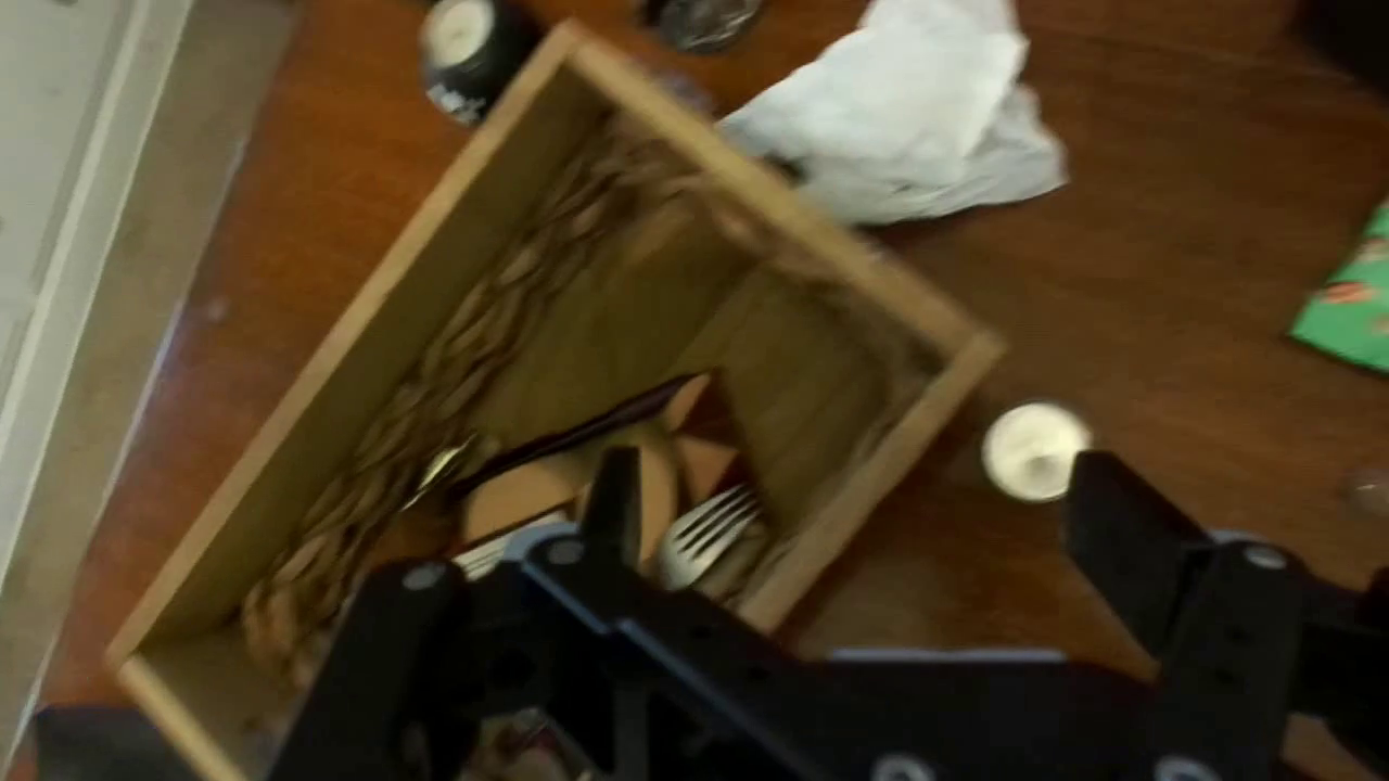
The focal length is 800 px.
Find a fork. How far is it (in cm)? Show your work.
Pixel: (706, 529)
Opposite edges: (684, 514), (723, 552)
Apparent size = √((723 - 684)² + (552 - 514)²) = 54 px
True size ≈ 2.4 cm
Depth = focal length · true size / apparent size = 800 · 2.4 / 54 = 35.6 cm
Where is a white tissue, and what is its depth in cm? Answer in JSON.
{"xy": [904, 123], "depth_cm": 35.9}
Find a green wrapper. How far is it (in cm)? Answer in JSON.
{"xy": [1342, 321], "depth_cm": 31.6}
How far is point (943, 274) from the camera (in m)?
0.373
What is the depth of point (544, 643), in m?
0.113
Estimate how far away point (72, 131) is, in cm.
163.3
